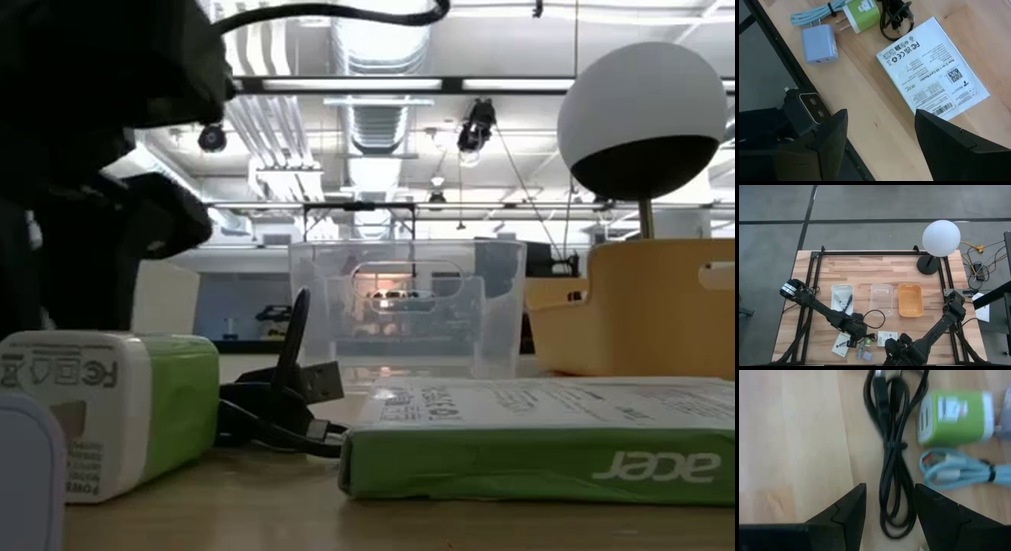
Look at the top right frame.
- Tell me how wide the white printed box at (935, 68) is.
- 8.4 cm
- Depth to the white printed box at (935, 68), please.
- 19.5 cm
